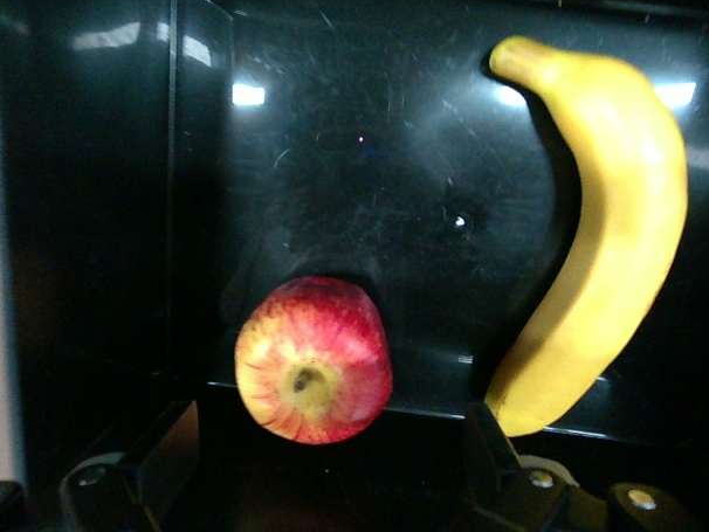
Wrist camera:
**Suppose I rotate this shot 90° clockwise to make it portrait. Will the apple sit lower or higher in the frame than the banana?**
higher

**Suppose a light puff of air blows the banana slightly toward the camera's right. Do the banana and the apple end up closer together or further apart?**
further apart

